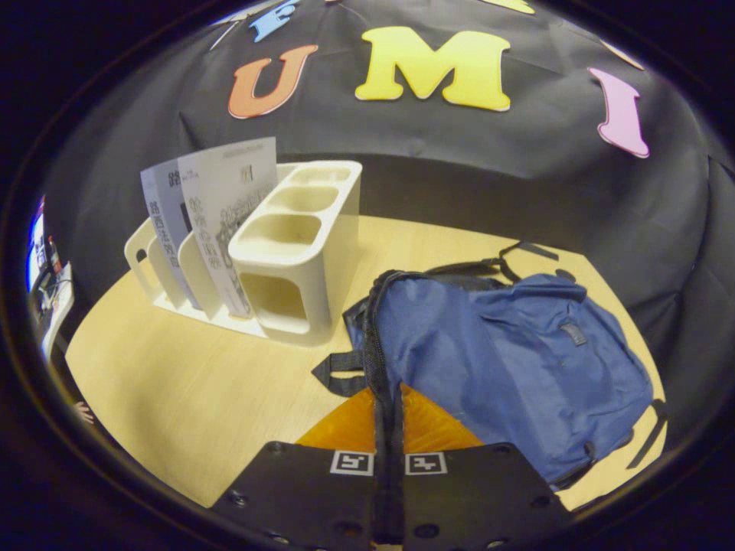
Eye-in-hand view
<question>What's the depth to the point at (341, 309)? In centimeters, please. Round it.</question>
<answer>around 36 cm</answer>
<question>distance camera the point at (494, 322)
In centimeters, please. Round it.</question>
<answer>around 29 cm</answer>
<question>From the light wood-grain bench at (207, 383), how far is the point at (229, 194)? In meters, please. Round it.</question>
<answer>around 0.27 m</answer>
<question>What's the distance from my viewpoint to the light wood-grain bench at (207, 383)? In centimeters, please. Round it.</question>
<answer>around 26 cm</answer>
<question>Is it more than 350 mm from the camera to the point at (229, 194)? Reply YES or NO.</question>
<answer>NO</answer>
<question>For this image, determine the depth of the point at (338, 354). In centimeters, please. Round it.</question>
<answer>around 29 cm</answer>
